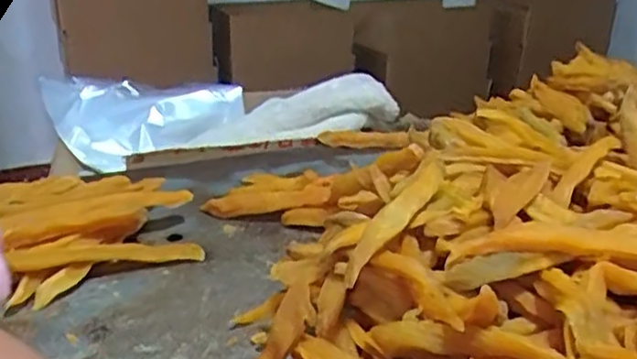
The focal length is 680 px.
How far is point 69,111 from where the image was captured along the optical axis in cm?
102.7

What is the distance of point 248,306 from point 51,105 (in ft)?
2.066

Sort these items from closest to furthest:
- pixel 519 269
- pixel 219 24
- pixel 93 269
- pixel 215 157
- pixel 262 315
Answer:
pixel 519 269 → pixel 262 315 → pixel 93 269 → pixel 215 157 → pixel 219 24

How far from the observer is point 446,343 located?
354 millimetres

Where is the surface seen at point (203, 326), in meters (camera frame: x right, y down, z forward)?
(-0.084, 0.107, 0.498)

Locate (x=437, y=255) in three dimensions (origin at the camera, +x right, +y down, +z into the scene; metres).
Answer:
(0.076, 0.048, 0.438)

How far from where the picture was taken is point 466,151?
53.0 cm

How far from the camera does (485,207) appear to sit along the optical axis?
457mm

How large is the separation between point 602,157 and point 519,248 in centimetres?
15.9

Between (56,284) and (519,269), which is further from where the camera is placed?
(56,284)

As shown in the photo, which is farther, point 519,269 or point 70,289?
point 70,289

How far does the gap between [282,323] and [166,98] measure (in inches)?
28.84

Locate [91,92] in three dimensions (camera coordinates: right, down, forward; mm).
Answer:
(-353, -134, 1060)

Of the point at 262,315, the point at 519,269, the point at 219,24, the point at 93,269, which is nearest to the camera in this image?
the point at 519,269

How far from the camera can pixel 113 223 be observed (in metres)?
0.602

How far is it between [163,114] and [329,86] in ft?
0.870

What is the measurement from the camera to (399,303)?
403mm

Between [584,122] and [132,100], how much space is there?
0.655m

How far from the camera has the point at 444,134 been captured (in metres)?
0.555

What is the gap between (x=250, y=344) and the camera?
18.64 inches

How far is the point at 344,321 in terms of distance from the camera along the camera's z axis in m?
0.414

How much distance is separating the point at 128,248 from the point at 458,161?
0.916 feet

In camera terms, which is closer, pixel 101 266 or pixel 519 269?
pixel 519 269
